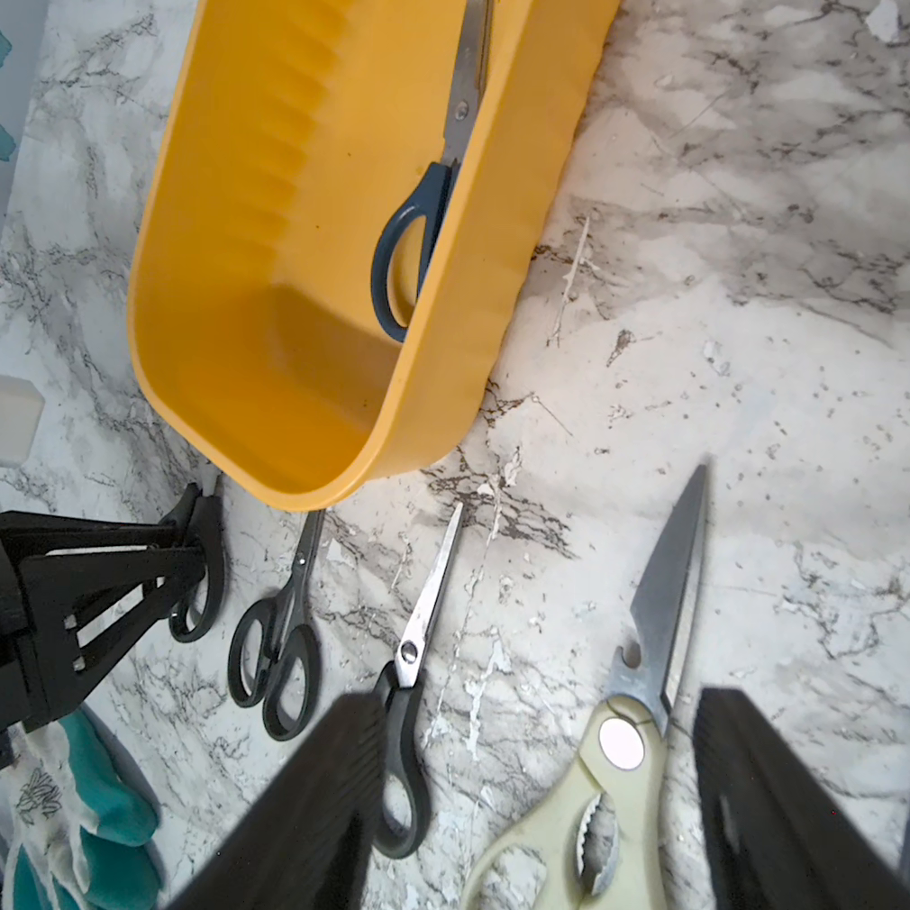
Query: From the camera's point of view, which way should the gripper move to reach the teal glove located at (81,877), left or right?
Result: Left
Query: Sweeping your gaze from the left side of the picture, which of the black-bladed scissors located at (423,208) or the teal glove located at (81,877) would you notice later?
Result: The black-bladed scissors
